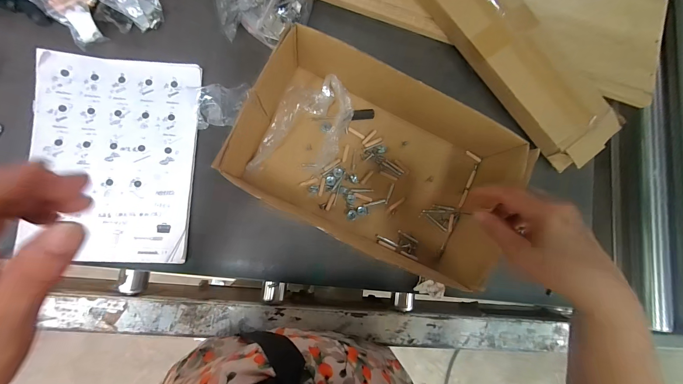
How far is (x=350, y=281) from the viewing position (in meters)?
0.46

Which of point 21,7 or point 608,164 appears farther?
point 608,164

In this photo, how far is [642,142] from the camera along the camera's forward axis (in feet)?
1.80

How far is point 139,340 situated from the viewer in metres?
1.19

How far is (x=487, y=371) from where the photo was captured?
1.35 meters

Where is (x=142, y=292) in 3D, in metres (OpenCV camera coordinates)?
(-0.287, 0.145, 0.437)

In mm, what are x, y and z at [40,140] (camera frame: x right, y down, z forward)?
(-416, -72, 419)

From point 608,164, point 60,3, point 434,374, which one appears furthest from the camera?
point 434,374

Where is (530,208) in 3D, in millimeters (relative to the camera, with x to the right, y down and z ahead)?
(160, 14, 257)

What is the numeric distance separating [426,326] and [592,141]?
37.0 cm

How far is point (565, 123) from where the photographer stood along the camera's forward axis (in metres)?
0.45

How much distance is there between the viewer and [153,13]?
17.53 inches

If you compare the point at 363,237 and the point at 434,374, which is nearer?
the point at 363,237

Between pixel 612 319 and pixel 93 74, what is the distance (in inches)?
25.99

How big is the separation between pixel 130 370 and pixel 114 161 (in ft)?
3.77

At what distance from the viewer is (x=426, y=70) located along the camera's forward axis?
523mm

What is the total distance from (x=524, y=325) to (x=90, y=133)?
72.0cm

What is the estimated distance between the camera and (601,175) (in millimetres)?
616

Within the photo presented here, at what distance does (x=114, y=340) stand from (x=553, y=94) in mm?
1565

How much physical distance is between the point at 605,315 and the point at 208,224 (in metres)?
0.45

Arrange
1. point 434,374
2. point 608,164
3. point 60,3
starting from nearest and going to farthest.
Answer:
point 60,3 < point 608,164 < point 434,374

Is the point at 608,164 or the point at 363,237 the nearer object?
the point at 363,237

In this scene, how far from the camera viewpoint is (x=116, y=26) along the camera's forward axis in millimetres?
442
